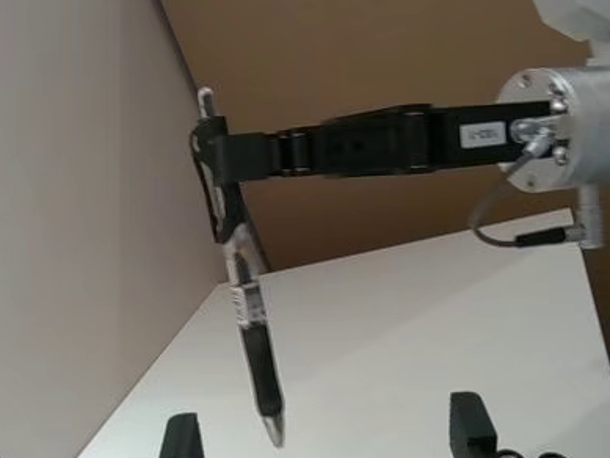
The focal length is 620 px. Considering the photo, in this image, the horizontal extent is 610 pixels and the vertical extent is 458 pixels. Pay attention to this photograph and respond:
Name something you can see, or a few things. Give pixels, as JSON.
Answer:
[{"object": "dark pen", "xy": [253, 352]}]

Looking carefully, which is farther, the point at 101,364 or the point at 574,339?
the point at 101,364

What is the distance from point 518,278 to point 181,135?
0.515 m

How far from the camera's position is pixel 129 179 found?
2.609 feet

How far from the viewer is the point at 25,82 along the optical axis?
66.5 cm

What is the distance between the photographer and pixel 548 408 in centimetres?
49.5

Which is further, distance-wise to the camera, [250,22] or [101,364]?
[250,22]

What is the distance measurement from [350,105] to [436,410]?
46.8 cm

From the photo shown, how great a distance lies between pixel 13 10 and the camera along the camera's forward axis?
2.182 ft

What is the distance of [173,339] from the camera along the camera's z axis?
31.97 inches

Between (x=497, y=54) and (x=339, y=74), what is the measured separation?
0.209m

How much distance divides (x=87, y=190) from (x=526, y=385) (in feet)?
1.692

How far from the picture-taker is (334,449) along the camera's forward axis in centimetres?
52.3

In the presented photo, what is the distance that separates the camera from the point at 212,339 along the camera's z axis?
2.563 ft

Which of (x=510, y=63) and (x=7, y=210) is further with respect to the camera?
(x=510, y=63)

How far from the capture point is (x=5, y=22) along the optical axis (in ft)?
2.136

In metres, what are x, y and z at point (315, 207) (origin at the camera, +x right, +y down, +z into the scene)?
(0.017, -0.033, 0.949)

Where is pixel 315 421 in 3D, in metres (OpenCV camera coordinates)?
(0.010, 0.176, 0.568)
